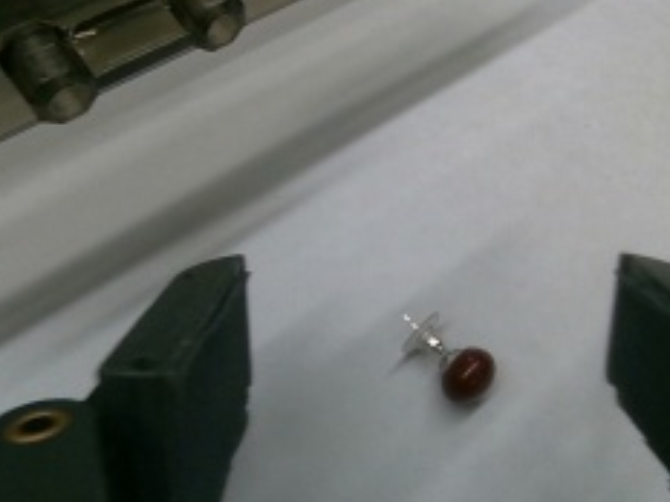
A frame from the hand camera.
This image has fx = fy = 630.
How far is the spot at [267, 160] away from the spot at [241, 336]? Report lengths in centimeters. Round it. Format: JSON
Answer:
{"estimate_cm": 6}
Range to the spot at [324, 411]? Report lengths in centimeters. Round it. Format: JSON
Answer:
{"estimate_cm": 12}
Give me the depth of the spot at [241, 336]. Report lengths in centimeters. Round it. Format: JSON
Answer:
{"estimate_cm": 9}
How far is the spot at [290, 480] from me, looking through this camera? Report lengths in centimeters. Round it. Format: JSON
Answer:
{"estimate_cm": 11}
